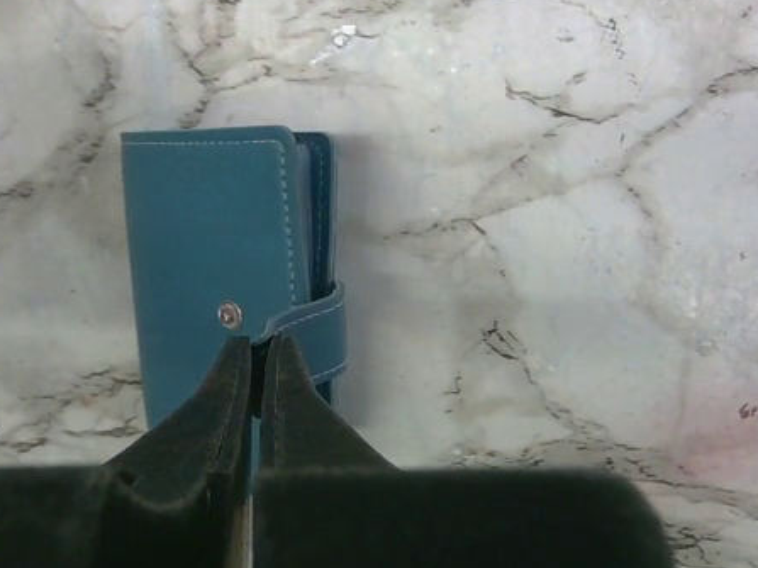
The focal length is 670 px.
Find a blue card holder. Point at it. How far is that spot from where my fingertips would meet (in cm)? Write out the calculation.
Where the fingertips would meet: pixel (265, 354), depth ≈ 14.9 cm
Blue card holder: pixel (229, 204), depth ≈ 18.0 cm
Ahead = object depth − fingertip depth = 18.0 − 14.9 = 3.1 cm
Right of the fingertips ≈ -1.1 cm
Down from the fingertips ≈ -3.6 cm
Straight-line distance = √(ahead² + right² + down²) = √(3.1² + (-1.1)² + (-3.6)²) = 4.9 cm
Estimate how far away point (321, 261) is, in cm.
18.8
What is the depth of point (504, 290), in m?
0.197
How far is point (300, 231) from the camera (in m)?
0.173
